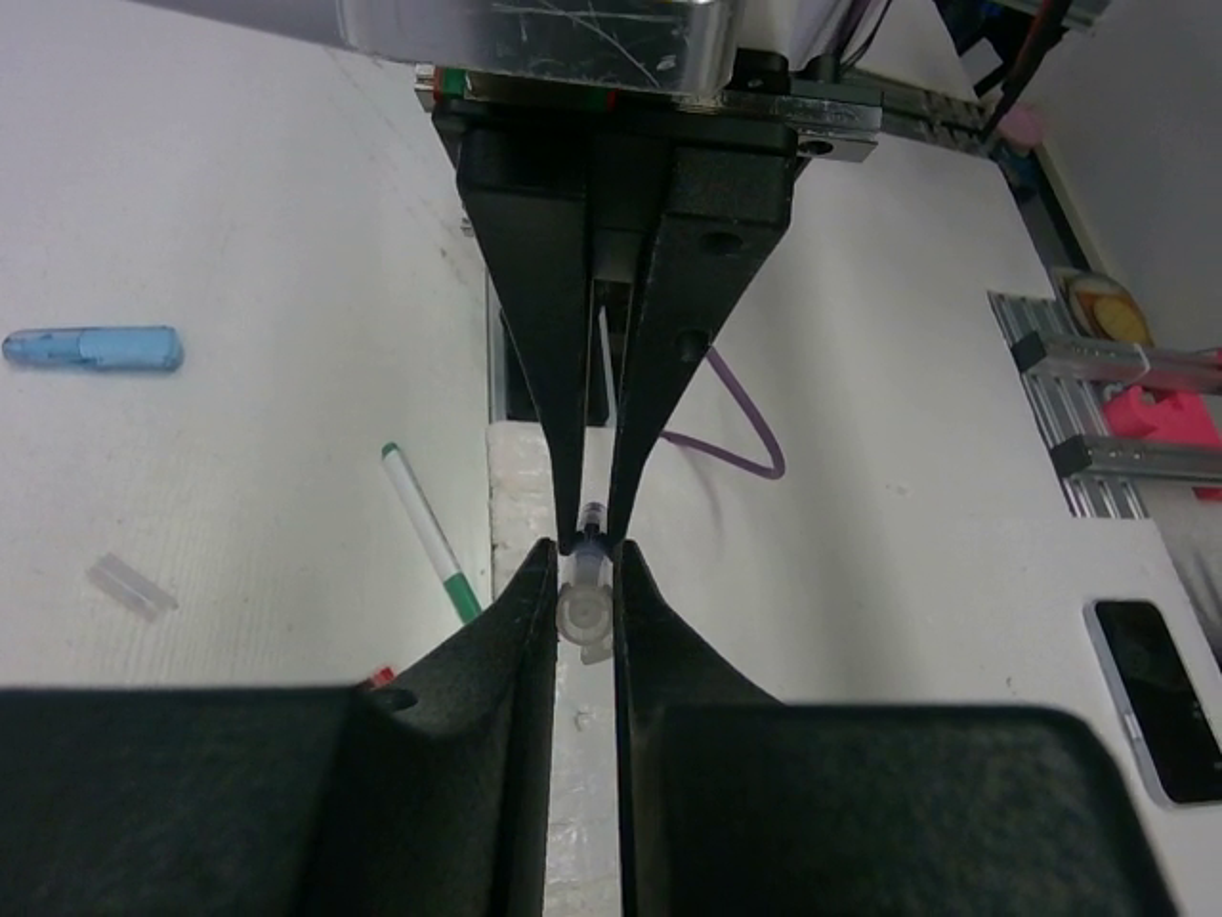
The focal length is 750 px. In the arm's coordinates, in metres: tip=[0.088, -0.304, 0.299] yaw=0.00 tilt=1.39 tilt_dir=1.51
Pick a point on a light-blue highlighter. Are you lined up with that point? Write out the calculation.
Light-blue highlighter: pixel (94, 348)
Where the gripper would land if it went straight down: (581, 587)
Gap right in the image ≈ -0.214 m
Gap up in the image ≈ 0.218 m
Image right, in the arm's axes = (cos(yaw), sin(yaw)) = (cos(0.00), sin(0.00)) = (1.000, 0.000)
Image up, in the arm's axes = (-sin(yaw), cos(yaw)) = (0.000, 1.000)
Move = gap right · image right + gap up · image up = -0.214 · (1.000, 0.000) + 0.218 · (0.000, 1.000) = (-0.214, 0.218) m
Goal = tip + move = (0.088, -0.304) + (-0.214, 0.218) = (-0.126, -0.086) m
Distance to move = √((-0.214)² + 0.218²) = 0.305 m
Lined up (within 0.02 m)? 0.305 ≥ 0.02, so no
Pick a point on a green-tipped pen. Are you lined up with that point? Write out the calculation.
Green-tipped pen: pixel (430, 533)
Where the gripper would land if it went straight down: (581, 587)
Gap right in the image ≈ -0.014 m
Gap up in the image ≈ 0.136 m
Image right, in the arm's axes = (cos(yaw), sin(yaw)) = (cos(0.00), sin(0.00)) = (1.000, 0.000)
Image up, in the arm's axes = (-sin(yaw), cos(yaw)) = (0.000, 1.000)
Move = gap right · image right + gap up · image up = -0.014 · (1.000, 0.000) + 0.136 · (0.000, 1.000) = (-0.014, 0.136) m
Goal = tip + move = (0.088, -0.304) + (-0.014, 0.136) = (0.074, -0.168) m
Distance to move = √((-0.014)² + 0.136²) = 0.137 m
Lined up (within 0.02 m)? 0.137 ≥ 0.02, so no
